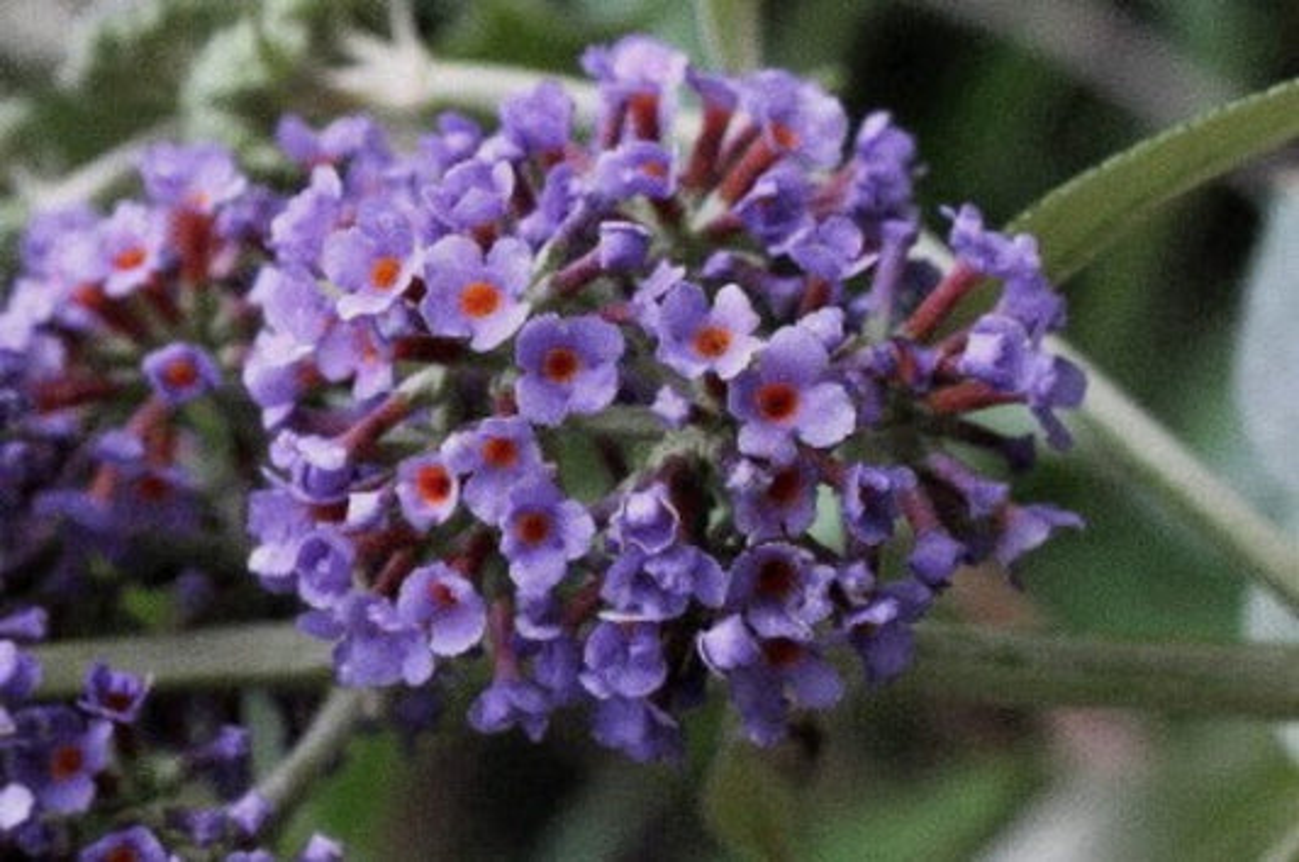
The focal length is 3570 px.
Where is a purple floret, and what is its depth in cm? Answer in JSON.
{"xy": [790, 400], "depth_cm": 23.3}
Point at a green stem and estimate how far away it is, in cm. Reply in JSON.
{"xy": [193, 658], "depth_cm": 27.0}
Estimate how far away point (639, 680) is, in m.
0.232
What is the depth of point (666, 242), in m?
0.249
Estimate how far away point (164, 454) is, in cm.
27.5
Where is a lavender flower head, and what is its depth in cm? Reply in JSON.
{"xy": [639, 402], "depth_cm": 24.0}
